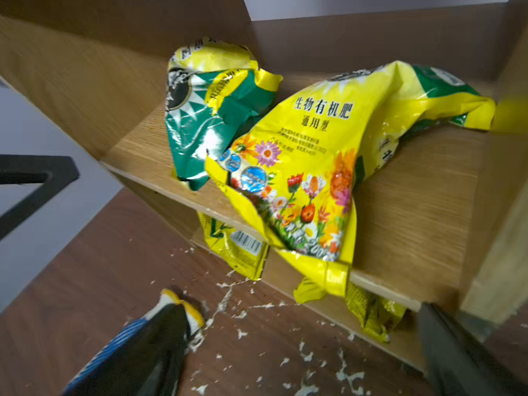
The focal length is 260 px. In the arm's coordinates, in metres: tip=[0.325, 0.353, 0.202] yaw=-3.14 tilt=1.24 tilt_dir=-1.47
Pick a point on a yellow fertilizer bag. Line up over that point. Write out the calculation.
Yellow fertilizer bag: pixel (287, 173)
Going straight down, the gripper lands at: (358, 392)
Gap right in the image ≈ -0.004 m
Gap up in the image ≈ 0.061 m
Image right, in the arm's axes = (cos(yaw), sin(yaw)) = (cos(-3.14), sin(-3.14)) = (-1.000, -0.002)
Image up, in the arm's axes = (-sin(yaw), cos(yaw)) = (0.002, -1.000)
Move = gap right × image right + gap up × image up = -0.004 × (-1.000, -0.002) + 0.061 × (0.002, -1.000) = (0.004, -0.061) m
New position = tip + move = (0.325, 0.353) + (0.004, -0.061) = (0.329, 0.292) m
Length of the move = √(0.004² + (-0.061)²) = 0.061 m
Lined up to begin with (within 0.02 m)? 0.061 ≥ 0.02, so no
